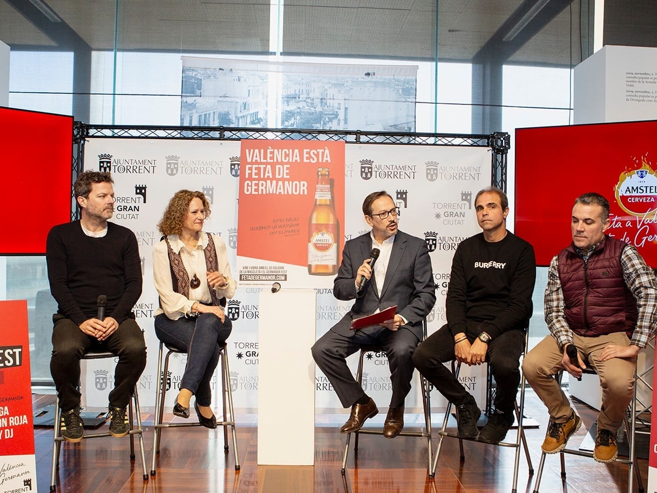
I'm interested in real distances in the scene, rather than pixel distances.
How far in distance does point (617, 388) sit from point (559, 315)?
446 millimetres

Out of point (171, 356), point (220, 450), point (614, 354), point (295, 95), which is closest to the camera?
point (614, 354)

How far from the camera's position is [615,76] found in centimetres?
438

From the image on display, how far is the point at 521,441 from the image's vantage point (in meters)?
3.18

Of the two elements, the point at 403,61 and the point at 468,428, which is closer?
the point at 468,428

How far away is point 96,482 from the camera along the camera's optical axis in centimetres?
285

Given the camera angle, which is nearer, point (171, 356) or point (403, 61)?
point (171, 356)

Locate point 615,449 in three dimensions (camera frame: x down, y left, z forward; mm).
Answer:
(913, -1291, 2687)

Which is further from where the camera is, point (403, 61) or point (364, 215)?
point (403, 61)

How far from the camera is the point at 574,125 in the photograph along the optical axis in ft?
12.0

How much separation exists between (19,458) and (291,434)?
1252 mm

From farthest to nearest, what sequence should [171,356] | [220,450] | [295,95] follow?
[295,95], [171,356], [220,450]

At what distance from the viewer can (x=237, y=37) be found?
5.27 metres

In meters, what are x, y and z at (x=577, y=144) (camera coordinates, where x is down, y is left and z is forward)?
(-0.62, -1.52, 3.67)

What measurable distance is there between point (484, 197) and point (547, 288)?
566 mm

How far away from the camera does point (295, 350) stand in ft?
10.4

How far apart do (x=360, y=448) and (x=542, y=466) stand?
3.68 ft

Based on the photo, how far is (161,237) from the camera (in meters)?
3.90

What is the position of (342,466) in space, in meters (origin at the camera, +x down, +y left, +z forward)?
(1.11, -0.07, 3.06)

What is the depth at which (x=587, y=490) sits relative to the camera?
9.15 ft

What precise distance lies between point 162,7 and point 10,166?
7.56 ft

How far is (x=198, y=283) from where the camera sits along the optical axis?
3.29 meters

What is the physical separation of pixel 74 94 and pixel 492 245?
3.74 meters
